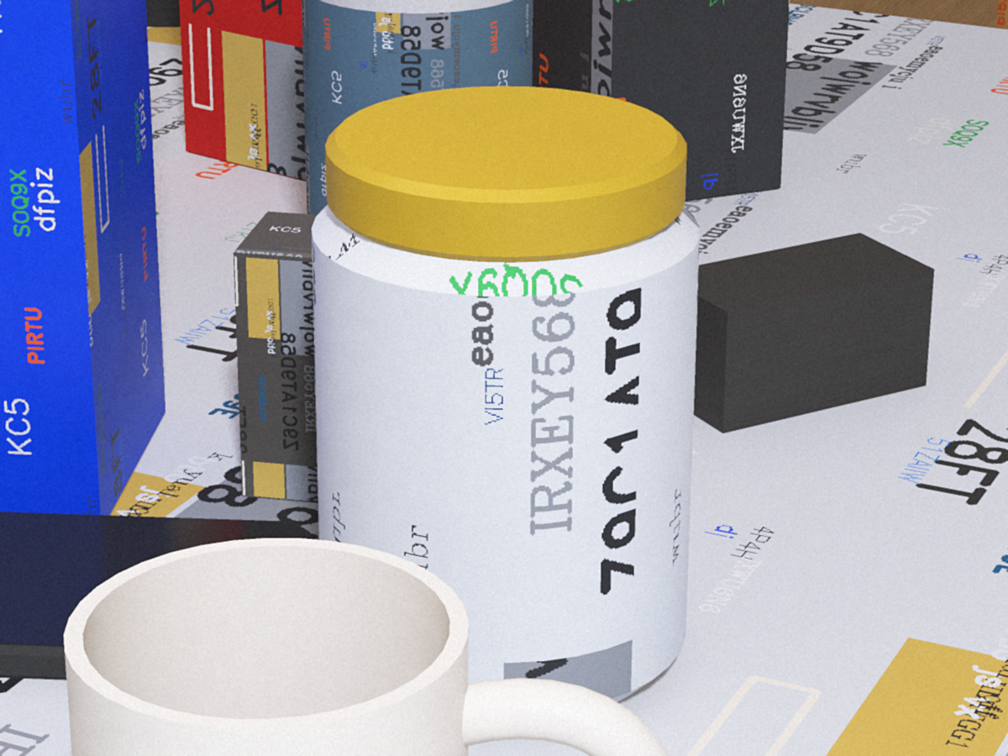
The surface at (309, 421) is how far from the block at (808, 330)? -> I'd say 14.0 centimetres.
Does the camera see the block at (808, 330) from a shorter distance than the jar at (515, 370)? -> nope
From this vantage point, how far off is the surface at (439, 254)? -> About 51.9 centimetres.
